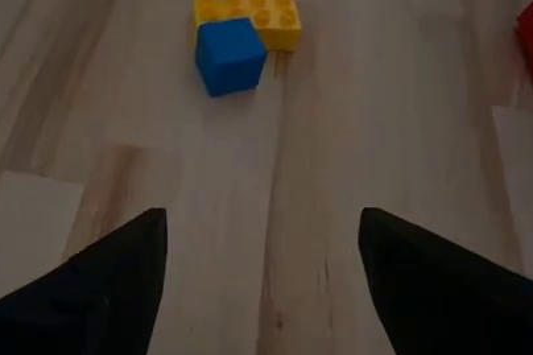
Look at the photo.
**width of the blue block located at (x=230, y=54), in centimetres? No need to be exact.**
4 centimetres.

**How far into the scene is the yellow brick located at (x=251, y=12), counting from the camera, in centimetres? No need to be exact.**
26 centimetres.

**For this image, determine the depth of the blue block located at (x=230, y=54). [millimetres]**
226 millimetres.

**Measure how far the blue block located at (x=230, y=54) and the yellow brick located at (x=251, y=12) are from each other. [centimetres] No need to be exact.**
5 centimetres.

